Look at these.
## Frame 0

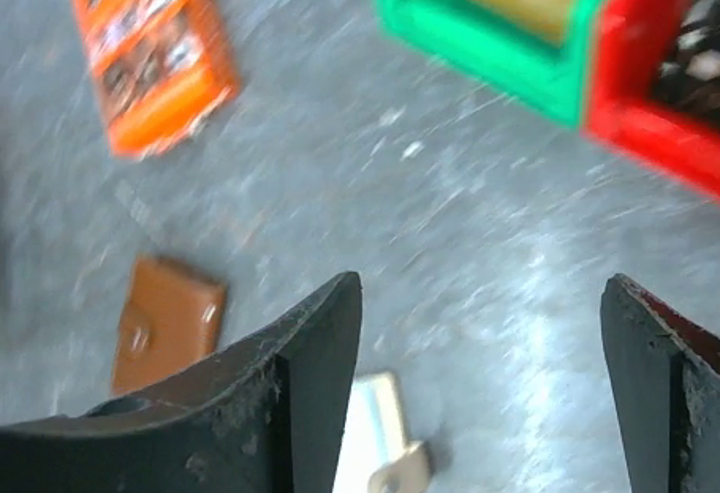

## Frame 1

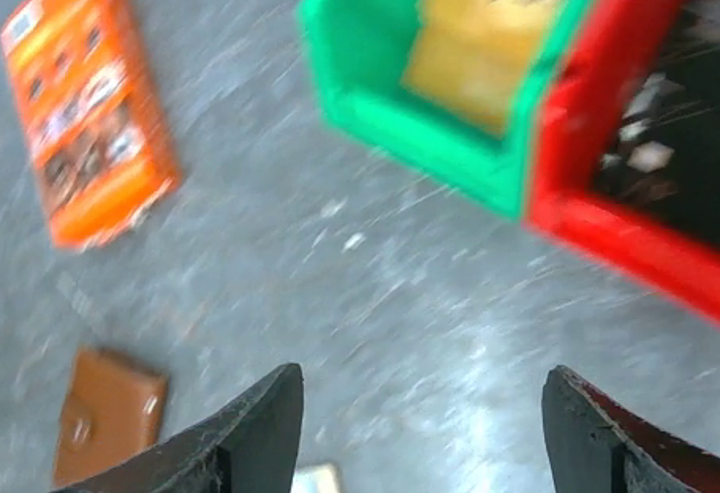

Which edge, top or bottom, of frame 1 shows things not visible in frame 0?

top

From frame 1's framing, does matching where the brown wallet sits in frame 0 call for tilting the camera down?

yes

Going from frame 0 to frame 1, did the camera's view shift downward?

no

